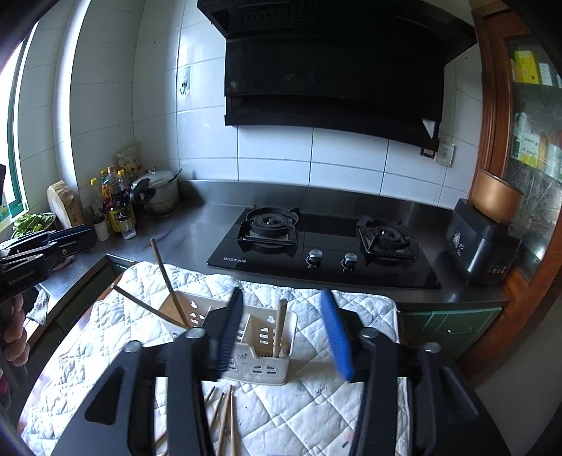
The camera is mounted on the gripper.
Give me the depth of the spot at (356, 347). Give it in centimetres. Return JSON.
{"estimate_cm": 7.4}
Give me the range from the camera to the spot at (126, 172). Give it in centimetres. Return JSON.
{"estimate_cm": 86.4}
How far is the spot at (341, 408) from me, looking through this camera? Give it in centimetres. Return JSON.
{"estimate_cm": 26.5}
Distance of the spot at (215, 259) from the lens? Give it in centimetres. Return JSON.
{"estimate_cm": 64.2}
